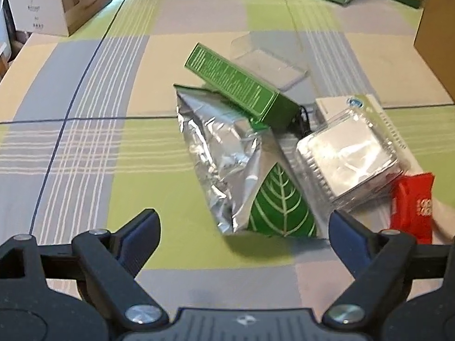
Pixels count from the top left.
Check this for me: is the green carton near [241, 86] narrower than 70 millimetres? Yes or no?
yes
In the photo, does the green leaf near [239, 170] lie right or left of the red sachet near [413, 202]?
left
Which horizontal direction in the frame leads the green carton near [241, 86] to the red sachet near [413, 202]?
right
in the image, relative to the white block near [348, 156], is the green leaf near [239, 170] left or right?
left
